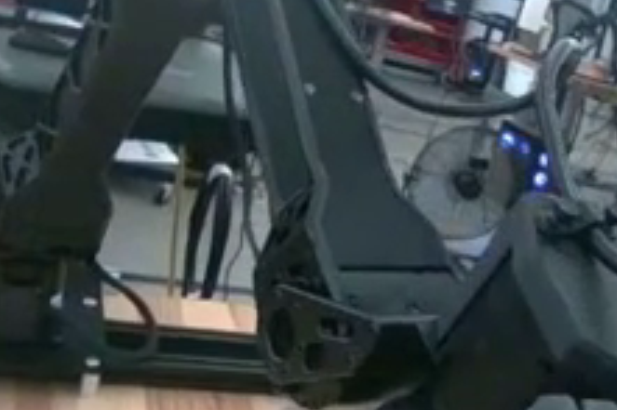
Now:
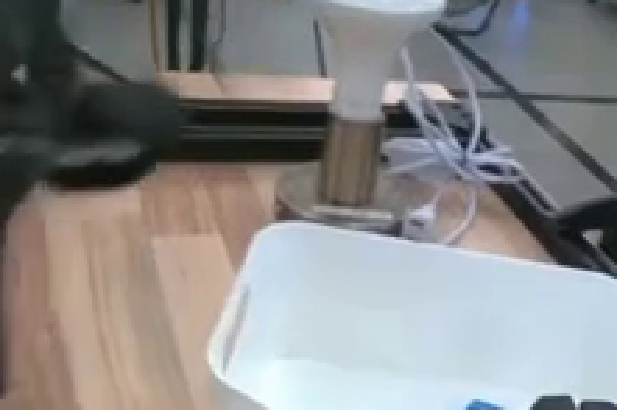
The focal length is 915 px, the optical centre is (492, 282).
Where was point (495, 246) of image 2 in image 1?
out of view
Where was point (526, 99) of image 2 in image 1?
hidden
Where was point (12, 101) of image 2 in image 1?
moved
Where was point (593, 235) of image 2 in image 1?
out of view
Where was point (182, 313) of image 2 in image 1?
out of view
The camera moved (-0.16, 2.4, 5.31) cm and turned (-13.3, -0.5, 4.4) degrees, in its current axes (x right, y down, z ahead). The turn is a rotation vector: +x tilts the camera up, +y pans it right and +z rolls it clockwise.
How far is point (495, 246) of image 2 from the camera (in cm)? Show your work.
Same point in image 1: out of view, so can't triangulate
Estimated depth ≈ 65.4 cm
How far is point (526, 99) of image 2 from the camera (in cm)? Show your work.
Same point in image 1: hidden, so can't triangulate
Estimated depth ≈ 379.8 cm
